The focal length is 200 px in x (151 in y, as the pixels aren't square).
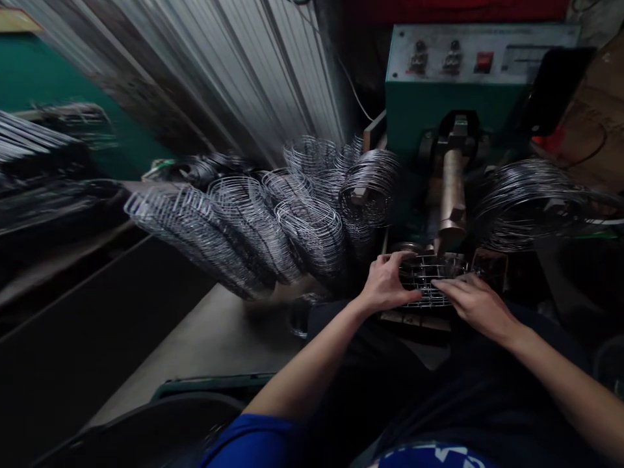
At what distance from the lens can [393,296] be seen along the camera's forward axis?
0.301 m

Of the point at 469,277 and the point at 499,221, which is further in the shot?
the point at 499,221

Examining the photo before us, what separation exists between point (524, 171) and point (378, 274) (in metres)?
0.437

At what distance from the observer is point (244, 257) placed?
3.244 ft

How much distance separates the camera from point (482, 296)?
0.226 m

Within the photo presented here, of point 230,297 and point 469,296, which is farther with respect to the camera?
point 230,297

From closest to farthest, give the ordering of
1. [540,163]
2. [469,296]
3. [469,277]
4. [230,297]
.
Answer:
[469,296]
[469,277]
[540,163]
[230,297]

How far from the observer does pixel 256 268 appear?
3.503ft

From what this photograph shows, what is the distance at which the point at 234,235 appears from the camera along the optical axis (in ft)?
2.931

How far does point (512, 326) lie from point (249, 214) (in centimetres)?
75.1

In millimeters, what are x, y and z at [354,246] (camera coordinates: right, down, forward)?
(169, 71, 841)

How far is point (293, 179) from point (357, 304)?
647mm

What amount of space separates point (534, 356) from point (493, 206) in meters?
0.331

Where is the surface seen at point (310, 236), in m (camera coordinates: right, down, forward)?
(0.001, 0.010, 0.663)

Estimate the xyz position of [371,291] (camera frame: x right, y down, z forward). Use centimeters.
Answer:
(9.3, 12.5, 32.4)

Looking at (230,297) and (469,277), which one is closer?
(469,277)

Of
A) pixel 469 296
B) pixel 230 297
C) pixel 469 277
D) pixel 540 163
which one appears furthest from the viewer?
pixel 230 297

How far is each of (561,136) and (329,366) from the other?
1.059 meters

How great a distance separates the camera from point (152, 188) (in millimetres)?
769

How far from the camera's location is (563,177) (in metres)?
0.266

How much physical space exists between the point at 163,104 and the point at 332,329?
1793 mm

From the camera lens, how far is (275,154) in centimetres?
153.8

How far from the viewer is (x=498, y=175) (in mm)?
358
